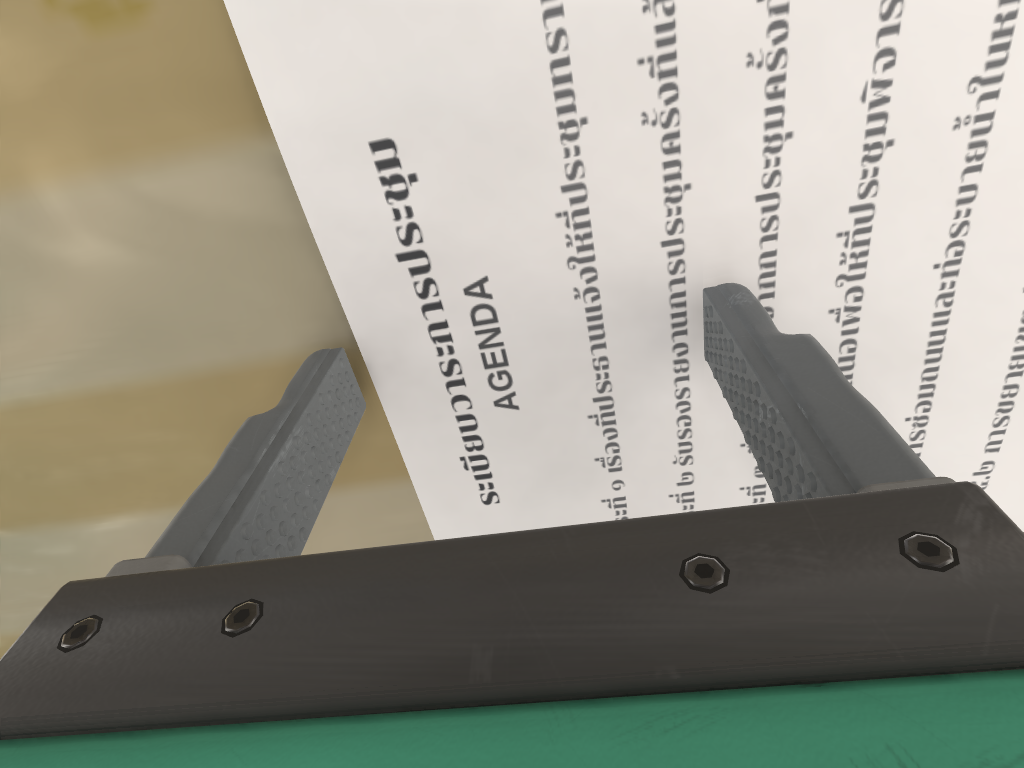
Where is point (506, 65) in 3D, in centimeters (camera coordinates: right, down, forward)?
(-0.1, -6.6, 11.9)

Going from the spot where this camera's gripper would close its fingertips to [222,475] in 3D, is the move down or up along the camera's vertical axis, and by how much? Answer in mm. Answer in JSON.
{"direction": "down", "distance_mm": 27}

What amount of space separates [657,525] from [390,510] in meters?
0.14

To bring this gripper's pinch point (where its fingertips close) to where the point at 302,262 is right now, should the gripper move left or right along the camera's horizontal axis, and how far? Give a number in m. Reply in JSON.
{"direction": "left", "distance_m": 0.056}

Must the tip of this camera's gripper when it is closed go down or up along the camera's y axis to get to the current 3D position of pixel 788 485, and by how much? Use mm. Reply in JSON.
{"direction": "down", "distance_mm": 26}

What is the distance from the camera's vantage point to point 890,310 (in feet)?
0.48

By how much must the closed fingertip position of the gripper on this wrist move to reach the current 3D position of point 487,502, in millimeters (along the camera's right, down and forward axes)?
(-11, 48, 36)

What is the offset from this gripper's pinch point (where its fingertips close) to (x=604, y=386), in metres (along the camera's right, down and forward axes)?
(0.024, 0.010, 0.010)

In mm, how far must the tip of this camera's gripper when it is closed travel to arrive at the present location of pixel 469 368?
17

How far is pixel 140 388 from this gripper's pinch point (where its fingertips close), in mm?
114

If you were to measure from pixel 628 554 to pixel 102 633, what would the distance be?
0.06 metres

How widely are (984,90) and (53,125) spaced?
20.3 centimetres

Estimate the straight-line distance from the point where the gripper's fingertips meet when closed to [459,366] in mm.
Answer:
20

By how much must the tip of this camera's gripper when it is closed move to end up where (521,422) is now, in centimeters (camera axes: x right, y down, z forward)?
(0.0, 2.0, 1.8)

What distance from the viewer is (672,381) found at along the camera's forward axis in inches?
6.33

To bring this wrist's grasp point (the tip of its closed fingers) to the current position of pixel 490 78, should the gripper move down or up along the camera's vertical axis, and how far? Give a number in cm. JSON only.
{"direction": "up", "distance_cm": 5.6}

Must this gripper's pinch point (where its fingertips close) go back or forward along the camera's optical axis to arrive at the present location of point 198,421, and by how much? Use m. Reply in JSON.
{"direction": "forward", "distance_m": 0.023}

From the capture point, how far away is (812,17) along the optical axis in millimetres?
113

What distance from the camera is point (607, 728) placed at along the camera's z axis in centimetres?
4.6

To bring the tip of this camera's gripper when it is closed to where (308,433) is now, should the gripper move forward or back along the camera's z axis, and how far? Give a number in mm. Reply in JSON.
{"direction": "back", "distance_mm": 25}
